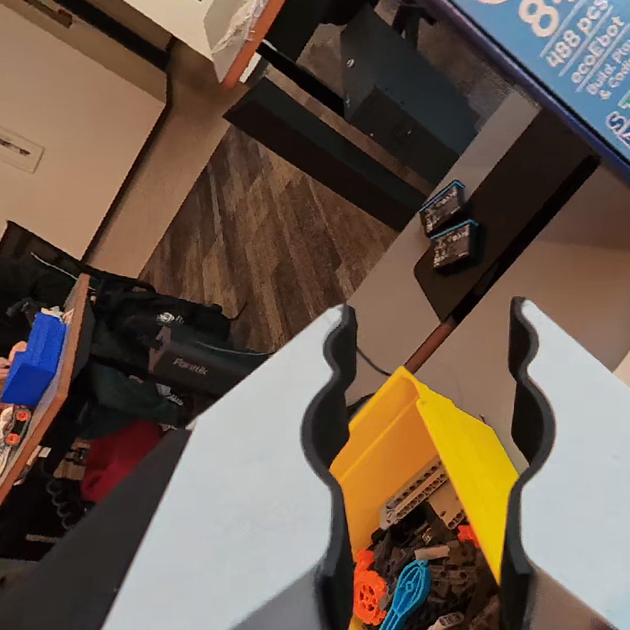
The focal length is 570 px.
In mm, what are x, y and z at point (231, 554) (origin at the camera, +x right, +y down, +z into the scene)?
(-9, 31, 75)

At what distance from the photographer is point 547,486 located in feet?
0.247

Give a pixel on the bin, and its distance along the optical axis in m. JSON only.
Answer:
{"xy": [474, 445], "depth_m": 0.364}

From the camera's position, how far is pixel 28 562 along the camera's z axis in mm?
2991

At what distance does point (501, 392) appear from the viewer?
0.429 m

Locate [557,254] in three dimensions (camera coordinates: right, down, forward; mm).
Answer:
(199, -49, 436)

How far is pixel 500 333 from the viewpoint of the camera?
1.491ft

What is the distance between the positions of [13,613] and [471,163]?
0.584 m

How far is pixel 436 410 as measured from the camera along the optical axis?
36.4 cm

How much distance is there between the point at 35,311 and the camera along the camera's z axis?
2.554 meters

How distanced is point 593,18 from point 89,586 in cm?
33.7

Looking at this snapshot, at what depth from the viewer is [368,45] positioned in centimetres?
167.7

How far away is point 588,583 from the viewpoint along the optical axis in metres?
0.061
